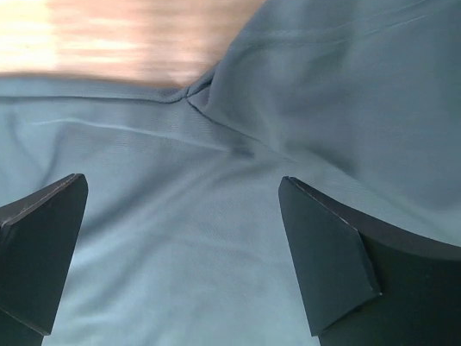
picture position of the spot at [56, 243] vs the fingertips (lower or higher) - lower
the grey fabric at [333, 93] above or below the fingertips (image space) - above
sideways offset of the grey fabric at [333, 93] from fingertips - right 70 mm
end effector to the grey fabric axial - 33 mm
